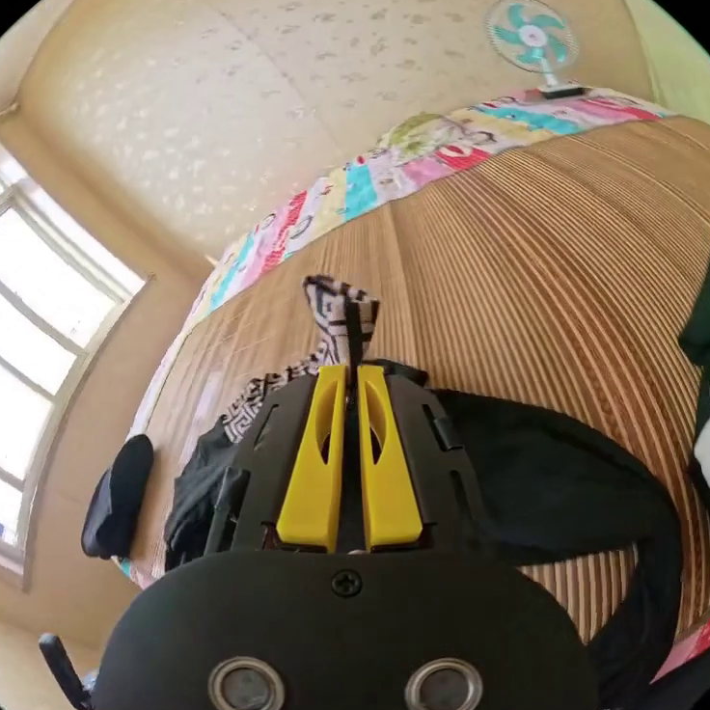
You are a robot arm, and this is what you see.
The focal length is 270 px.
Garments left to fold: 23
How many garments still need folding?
23 garments
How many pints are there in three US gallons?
24 pints
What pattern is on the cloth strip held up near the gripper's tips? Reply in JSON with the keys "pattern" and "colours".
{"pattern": "geometric, maze-like lines", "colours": ["black", "pale beige"]}
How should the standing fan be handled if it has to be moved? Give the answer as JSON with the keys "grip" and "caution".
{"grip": "hold it by the stand or base", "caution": "make sure it is switched off and keep fingers out of the blades"}
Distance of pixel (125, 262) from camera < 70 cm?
no
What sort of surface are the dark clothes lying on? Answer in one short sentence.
They are lying on a brown striped mat that looks like it covers a bed.
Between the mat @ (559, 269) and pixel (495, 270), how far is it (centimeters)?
8.3 cm
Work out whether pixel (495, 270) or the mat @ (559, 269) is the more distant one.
pixel (495, 270)
